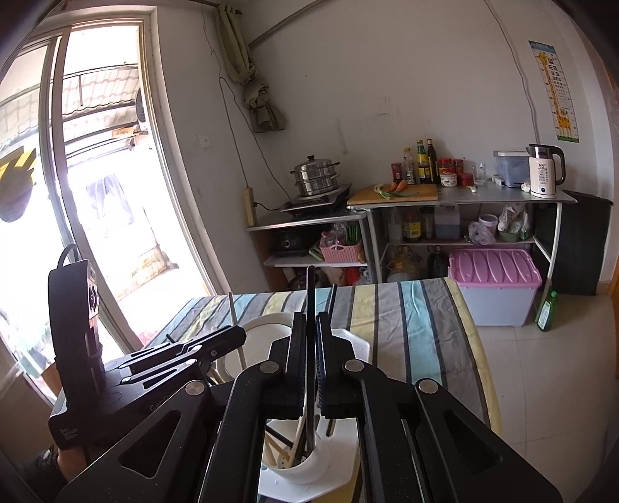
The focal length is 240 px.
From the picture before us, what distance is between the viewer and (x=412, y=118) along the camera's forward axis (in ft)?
3.722

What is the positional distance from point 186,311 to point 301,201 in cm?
87.0

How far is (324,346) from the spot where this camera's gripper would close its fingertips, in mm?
38

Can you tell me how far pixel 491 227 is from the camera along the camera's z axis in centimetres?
104.0

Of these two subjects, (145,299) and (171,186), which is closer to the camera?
(171,186)

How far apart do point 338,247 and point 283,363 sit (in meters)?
1.165

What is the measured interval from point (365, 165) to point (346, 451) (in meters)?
1.487

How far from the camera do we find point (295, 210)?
4.115 ft

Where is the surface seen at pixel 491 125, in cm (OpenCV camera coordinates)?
(106.2, -77.8, 89.9)

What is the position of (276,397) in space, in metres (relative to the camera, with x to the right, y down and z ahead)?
(-0.010, 0.046, 0.069)

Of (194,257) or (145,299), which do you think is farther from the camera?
(145,299)

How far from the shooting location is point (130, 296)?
2.756 m

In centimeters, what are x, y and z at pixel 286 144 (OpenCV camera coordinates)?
(-15.6, -82.2, 155.6)

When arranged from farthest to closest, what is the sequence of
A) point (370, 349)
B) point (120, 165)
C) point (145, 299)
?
point (145, 299)
point (120, 165)
point (370, 349)

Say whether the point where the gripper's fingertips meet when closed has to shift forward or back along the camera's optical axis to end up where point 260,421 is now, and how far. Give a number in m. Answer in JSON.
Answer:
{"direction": "back", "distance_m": 0.070}

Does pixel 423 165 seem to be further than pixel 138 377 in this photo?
Yes

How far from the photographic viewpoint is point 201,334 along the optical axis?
20.21 inches

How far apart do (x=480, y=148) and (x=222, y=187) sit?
153.2 cm

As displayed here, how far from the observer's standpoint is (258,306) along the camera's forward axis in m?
0.562

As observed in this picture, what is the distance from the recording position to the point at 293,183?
5.487 feet

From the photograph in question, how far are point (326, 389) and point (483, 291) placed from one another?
1.199m

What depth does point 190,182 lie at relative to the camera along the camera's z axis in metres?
1.087

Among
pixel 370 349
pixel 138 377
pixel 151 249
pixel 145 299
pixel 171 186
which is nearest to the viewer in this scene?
pixel 138 377

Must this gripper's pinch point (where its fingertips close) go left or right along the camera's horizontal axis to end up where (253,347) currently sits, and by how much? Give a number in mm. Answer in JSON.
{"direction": "left", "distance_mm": 86}

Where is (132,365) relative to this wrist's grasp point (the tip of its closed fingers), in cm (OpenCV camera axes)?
(-13.5, 4.4, 0.3)

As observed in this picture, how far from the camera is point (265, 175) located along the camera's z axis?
1.544 metres

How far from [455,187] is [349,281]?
0.905m
